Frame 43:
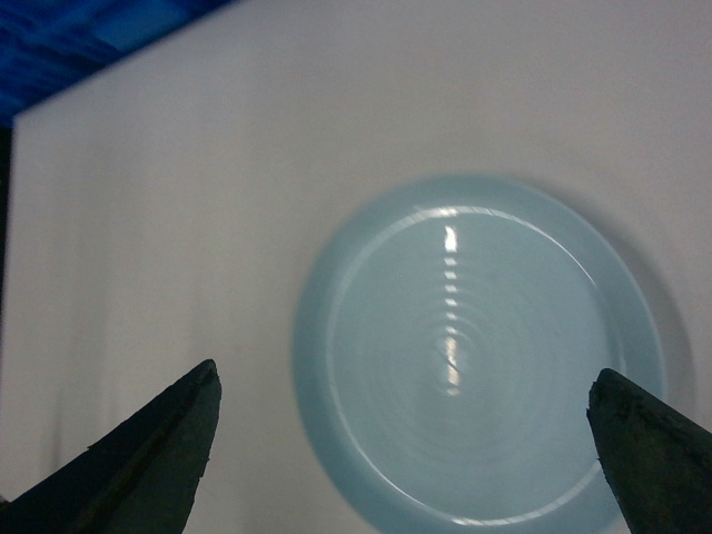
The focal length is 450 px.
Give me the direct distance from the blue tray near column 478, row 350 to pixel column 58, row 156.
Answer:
51.7 cm
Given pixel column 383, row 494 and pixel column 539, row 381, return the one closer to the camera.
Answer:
Pixel column 539, row 381
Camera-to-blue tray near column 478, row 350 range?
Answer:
22.2 cm
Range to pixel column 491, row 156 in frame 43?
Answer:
22.5 cm
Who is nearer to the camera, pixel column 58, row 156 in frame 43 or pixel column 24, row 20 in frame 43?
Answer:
Pixel column 24, row 20 in frame 43
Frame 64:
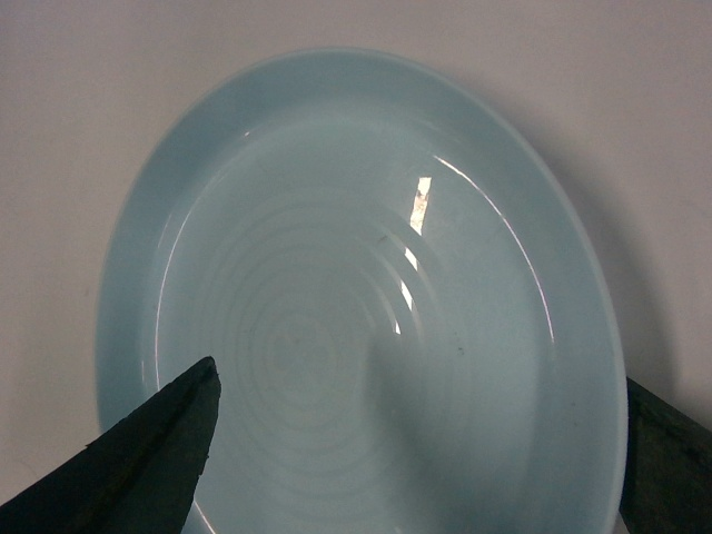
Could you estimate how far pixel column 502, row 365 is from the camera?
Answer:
10.4 cm
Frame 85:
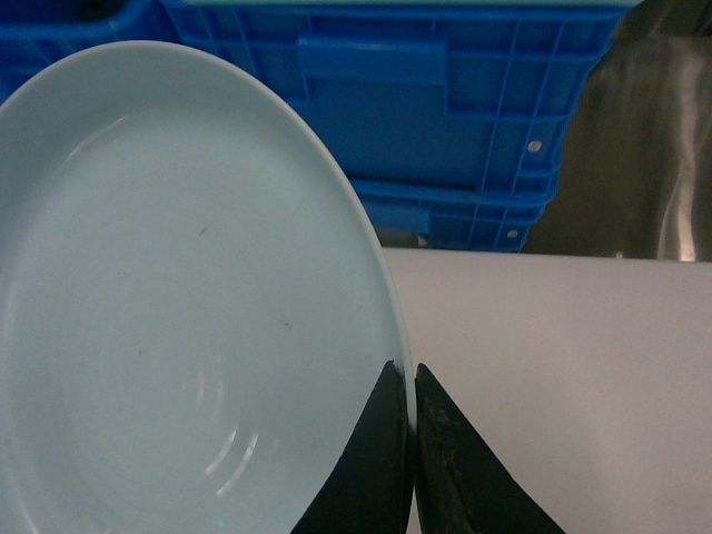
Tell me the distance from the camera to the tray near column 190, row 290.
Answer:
13.0 cm
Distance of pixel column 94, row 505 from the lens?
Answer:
13.8 cm
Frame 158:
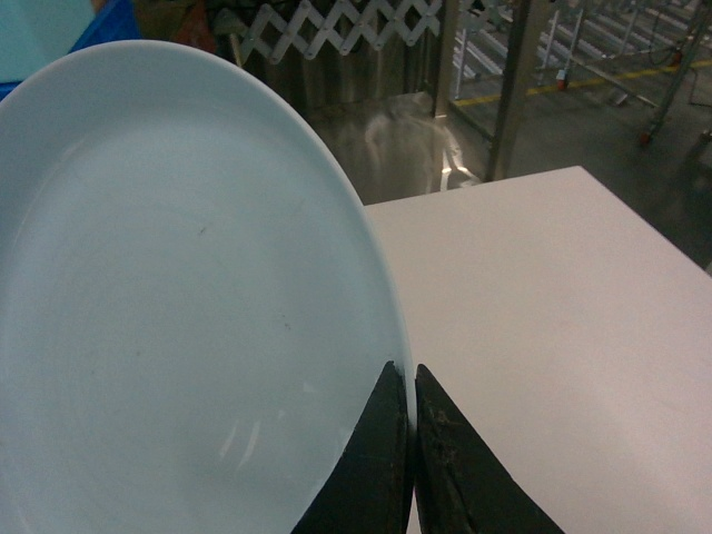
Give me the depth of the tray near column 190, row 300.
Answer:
12.8 cm
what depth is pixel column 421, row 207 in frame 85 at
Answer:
41.8 cm
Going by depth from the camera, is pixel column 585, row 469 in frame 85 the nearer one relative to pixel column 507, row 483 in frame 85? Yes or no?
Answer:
No
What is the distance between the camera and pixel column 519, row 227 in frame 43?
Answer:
21.4 cm
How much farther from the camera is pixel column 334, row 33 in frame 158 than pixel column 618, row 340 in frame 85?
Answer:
101.7 cm
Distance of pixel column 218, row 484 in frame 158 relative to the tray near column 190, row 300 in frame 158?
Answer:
5.2 cm
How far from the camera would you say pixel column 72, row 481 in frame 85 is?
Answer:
14.2 cm
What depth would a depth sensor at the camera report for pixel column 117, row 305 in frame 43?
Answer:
41.3 cm
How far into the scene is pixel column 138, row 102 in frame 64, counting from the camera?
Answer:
18.9 cm
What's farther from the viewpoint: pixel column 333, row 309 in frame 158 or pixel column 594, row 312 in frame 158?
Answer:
Pixel column 594, row 312 in frame 158
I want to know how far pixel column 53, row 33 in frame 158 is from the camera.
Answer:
48.3 cm
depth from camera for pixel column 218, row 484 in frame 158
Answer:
12.5 cm
